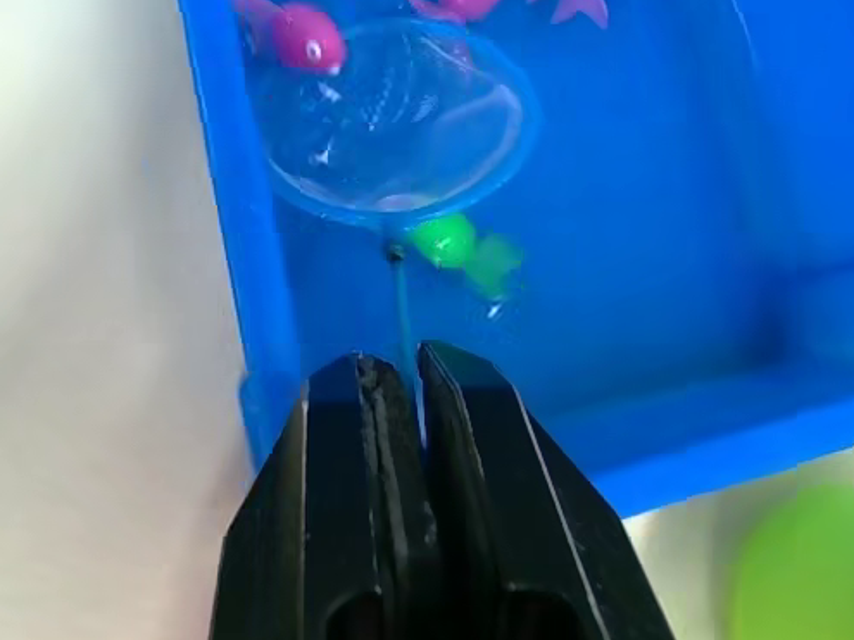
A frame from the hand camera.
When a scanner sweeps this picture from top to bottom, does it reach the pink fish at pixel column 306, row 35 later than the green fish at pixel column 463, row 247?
No

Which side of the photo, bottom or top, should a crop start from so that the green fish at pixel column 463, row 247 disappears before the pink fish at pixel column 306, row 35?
Bottom

